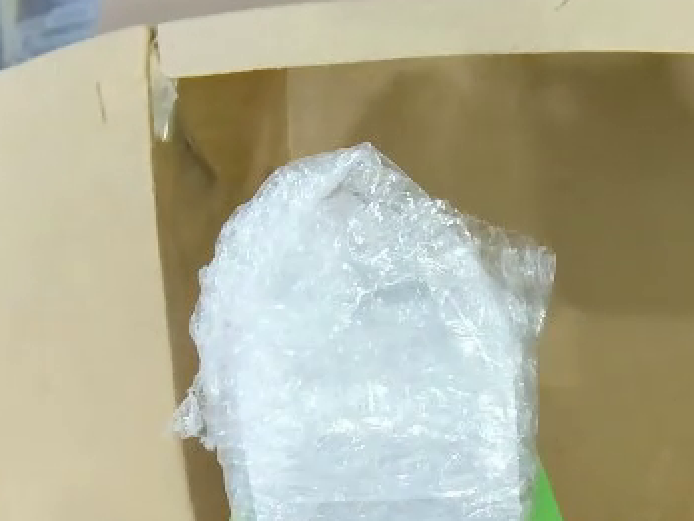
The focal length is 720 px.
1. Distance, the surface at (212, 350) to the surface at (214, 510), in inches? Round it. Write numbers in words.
Four inches
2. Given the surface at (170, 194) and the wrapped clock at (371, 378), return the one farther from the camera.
The surface at (170, 194)
